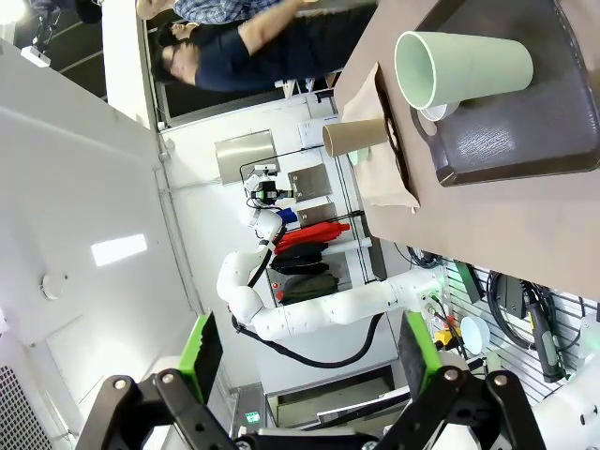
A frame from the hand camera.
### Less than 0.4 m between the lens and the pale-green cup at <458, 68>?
yes

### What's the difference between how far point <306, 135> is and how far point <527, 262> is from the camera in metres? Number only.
4.09

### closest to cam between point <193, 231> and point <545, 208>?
point <545, 208>

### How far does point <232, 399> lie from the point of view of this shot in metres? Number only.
4.50

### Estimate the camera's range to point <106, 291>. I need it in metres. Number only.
2.39

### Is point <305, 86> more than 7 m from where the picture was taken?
no

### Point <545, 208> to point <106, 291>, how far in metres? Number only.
2.82

